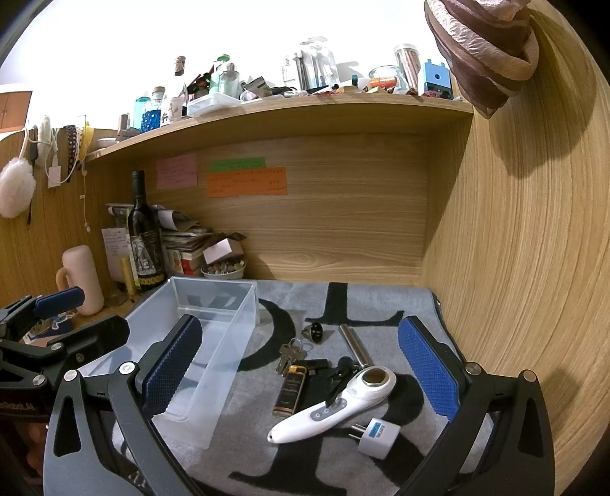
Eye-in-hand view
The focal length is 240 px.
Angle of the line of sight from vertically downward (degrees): 73
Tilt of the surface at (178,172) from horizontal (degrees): 90
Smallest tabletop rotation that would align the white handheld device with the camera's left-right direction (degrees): 24
